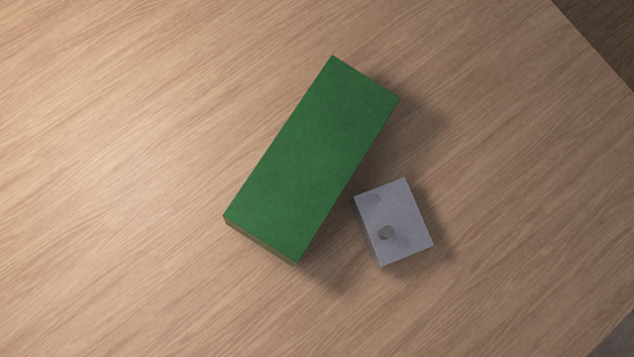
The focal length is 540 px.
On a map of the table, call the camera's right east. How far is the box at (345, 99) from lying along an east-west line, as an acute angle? 58 degrees
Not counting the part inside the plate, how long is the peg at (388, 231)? 1 in
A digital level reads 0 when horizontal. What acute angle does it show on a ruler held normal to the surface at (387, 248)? 90 degrees
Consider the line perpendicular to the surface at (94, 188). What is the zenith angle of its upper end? 0 degrees
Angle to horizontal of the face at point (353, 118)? 0 degrees
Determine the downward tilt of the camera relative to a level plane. 76 degrees
